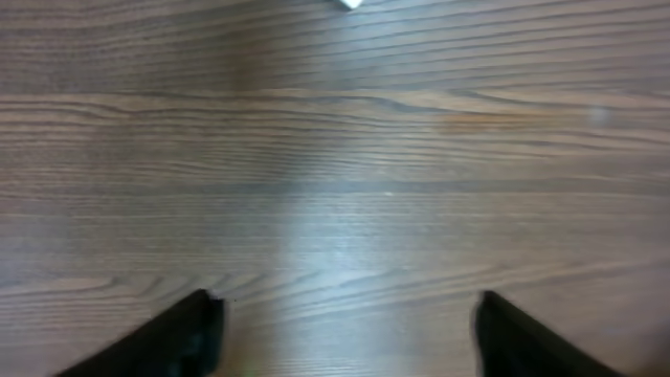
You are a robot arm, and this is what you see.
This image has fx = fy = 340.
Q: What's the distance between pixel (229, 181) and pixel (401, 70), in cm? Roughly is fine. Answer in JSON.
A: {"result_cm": 15}
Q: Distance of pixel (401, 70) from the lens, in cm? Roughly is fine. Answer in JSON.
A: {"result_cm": 24}
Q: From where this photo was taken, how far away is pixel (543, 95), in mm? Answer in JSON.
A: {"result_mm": 252}
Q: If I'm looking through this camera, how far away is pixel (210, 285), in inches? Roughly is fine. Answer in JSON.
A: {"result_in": 12}
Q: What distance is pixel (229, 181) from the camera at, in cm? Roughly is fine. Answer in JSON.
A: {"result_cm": 27}
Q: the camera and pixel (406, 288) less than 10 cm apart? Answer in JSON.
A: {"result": false}
